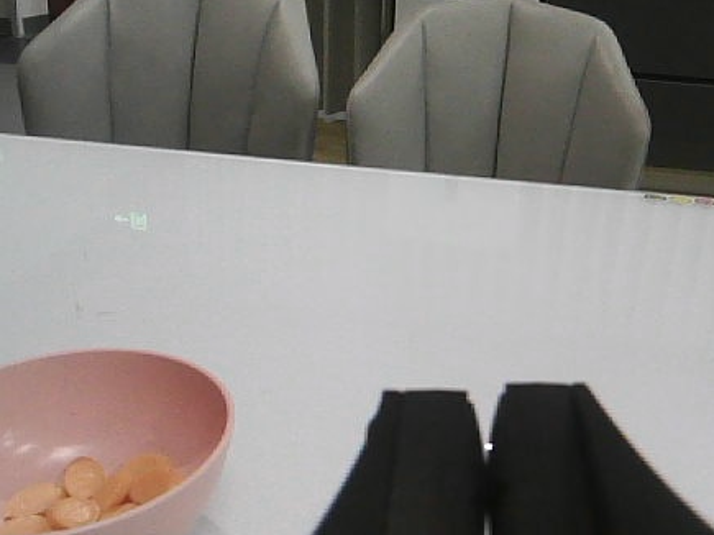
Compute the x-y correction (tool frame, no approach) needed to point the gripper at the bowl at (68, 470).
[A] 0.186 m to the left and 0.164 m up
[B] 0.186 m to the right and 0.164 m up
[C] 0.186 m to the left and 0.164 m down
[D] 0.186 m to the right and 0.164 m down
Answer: C
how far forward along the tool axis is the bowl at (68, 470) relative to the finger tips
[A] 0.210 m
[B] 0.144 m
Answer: A
